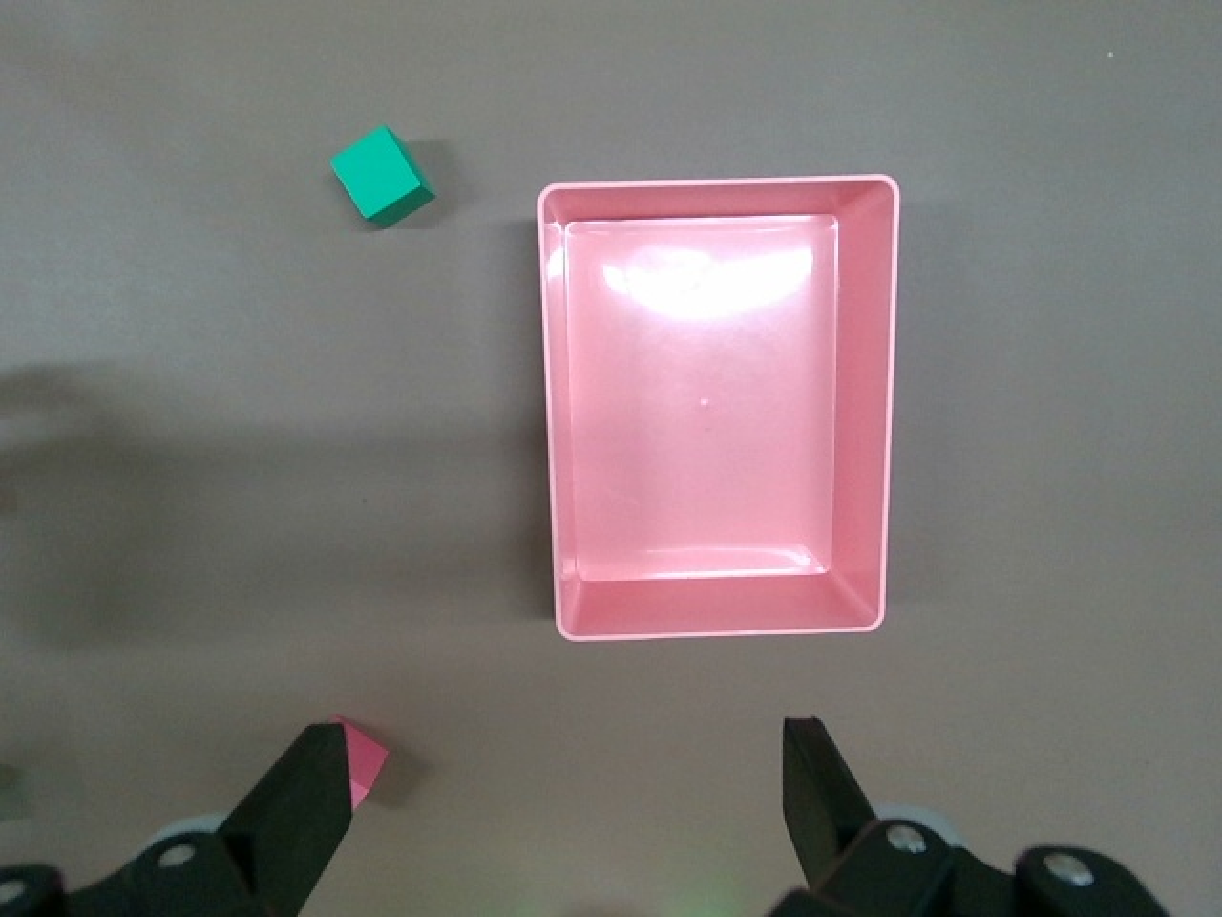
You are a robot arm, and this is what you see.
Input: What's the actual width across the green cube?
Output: Probably around 5.4 cm.
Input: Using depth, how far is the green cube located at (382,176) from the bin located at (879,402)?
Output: Just about 39.3 cm.
